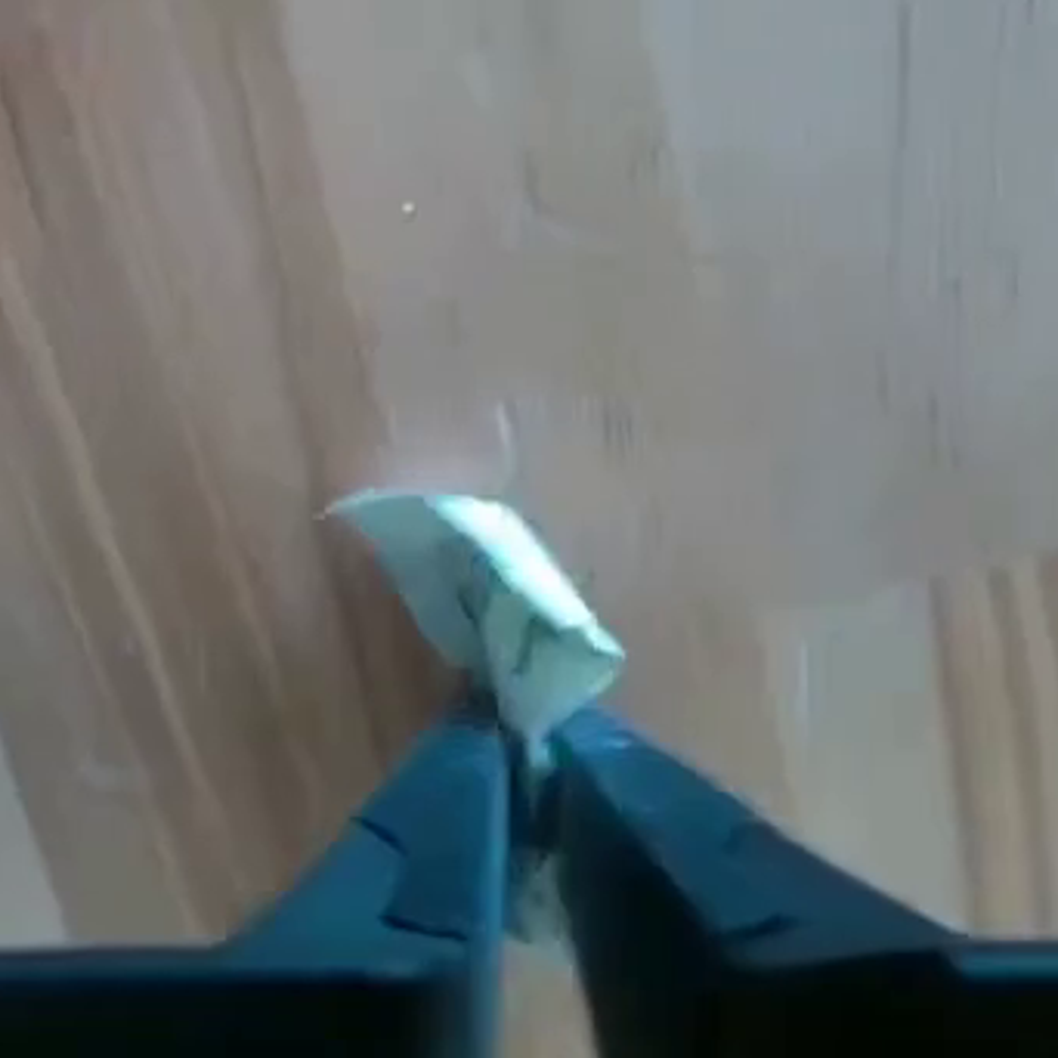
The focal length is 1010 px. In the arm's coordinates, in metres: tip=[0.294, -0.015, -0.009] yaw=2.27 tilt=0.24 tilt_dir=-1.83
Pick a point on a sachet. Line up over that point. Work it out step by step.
Sachet: at (505, 685)
Where the gripper would land: (537, 722)
Offset right in the picture ~ -0.004 m
Offset up in the picture ~ 0.006 m
Picture right, in the arm's axes = (cos(yaw), sin(yaw)) = (cos(2.27), sin(2.27)) = (-0.644, 0.765)
Picture up, in the arm's axes = (-sin(yaw), cos(yaw)) = (-0.765, -0.644)
Move = offset right * picture right + offset up * picture up = -0.004 * (-0.644, 0.765) + 0.006 * (-0.765, -0.644) = (-0.002, -0.007) m
Target = tip + move = (0.294, -0.015) + (-0.002, -0.007) = (0.292, -0.022) m
Distance to move = sqrt((-0.002)**2 + (-0.007)**2) = 0.007 m
Lined up before moving (within 0.02 m)? 0.007 < 0.02, so yes
